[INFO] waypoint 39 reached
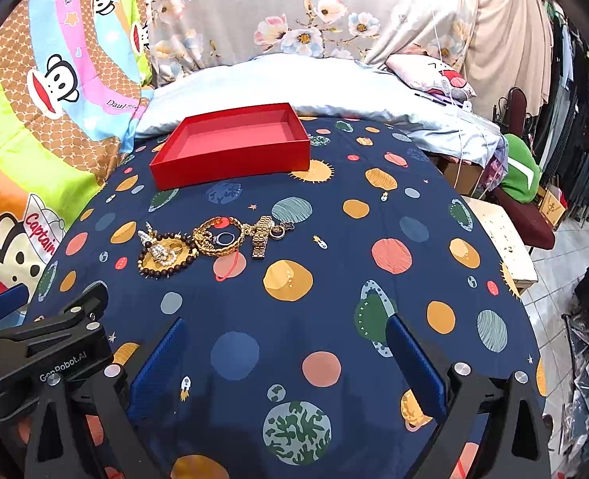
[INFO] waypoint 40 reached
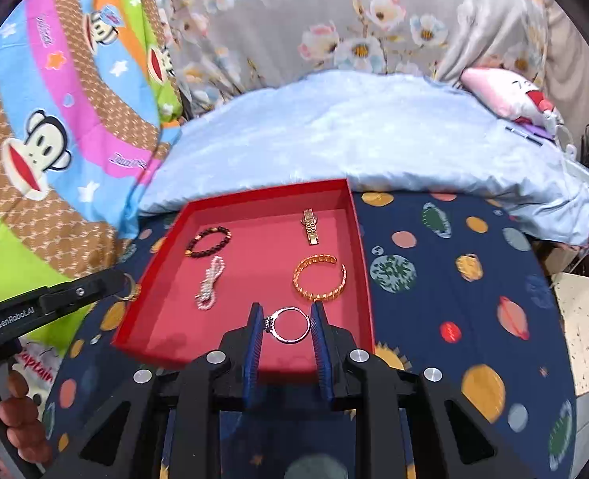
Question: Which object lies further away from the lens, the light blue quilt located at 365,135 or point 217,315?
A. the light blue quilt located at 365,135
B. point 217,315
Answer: A. the light blue quilt located at 365,135

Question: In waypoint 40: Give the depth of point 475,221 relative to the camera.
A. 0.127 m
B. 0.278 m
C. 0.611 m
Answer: B. 0.278 m

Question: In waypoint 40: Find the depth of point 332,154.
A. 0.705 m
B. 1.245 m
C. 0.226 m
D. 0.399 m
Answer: D. 0.399 m

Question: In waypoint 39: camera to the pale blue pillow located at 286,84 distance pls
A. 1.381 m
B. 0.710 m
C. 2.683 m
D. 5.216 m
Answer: B. 0.710 m

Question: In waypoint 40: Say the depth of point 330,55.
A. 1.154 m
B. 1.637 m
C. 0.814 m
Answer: C. 0.814 m

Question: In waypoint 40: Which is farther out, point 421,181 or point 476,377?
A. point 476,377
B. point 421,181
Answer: B. point 421,181

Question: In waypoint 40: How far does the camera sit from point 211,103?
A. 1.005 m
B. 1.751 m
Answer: A. 1.005 m

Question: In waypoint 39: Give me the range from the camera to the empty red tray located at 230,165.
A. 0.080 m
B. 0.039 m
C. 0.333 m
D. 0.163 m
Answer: C. 0.333 m

